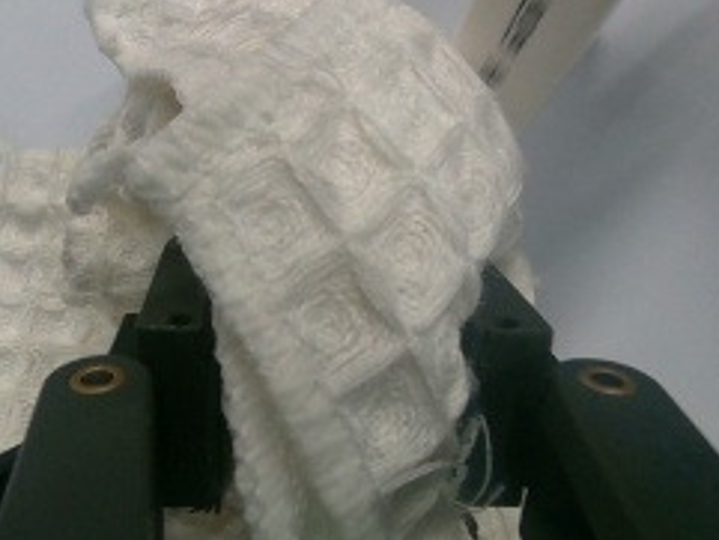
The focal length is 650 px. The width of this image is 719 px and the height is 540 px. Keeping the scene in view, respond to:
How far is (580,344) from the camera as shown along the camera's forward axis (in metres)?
0.20

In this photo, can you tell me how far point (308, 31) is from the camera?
0.09 meters

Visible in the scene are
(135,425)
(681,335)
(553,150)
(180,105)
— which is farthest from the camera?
(553,150)

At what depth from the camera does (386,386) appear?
7.9cm

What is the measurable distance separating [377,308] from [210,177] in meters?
0.03

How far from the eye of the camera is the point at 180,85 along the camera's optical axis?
0.09m

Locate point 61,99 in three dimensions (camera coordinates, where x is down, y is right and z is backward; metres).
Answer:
(-0.057, -0.099, -0.205)

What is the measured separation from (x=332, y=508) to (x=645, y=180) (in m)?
0.20

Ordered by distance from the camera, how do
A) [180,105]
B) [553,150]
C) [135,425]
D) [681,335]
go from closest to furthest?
[135,425] → [180,105] → [681,335] → [553,150]

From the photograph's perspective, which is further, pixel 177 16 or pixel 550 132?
pixel 550 132

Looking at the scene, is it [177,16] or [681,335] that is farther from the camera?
[681,335]

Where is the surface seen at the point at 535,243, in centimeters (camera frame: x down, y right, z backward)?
(-0.8, 5.4, -21.2)

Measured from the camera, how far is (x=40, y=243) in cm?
15.1

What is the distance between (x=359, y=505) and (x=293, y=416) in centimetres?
1.3

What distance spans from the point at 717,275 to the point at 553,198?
0.182ft

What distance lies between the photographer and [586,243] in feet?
0.71

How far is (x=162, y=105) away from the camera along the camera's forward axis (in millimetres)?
93

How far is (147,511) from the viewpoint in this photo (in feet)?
0.18

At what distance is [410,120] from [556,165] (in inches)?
6.02

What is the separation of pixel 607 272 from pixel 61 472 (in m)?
0.19

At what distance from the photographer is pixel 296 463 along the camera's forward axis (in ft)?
0.25

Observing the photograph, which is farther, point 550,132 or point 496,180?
point 550,132

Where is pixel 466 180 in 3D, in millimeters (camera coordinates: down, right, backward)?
(-12, 14, -92)
